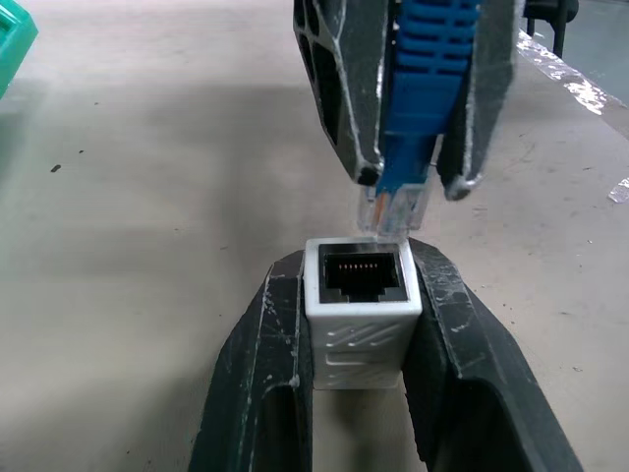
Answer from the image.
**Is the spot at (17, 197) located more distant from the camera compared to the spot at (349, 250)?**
Yes.

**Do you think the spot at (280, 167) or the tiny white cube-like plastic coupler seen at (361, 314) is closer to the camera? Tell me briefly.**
The tiny white cube-like plastic coupler seen at (361, 314) is the nearer one.

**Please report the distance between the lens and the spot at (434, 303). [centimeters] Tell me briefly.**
It's about 7.0 cm away.

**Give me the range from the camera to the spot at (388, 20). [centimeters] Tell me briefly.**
That's 6.2 cm.

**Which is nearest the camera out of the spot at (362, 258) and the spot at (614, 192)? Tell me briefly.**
The spot at (362, 258).

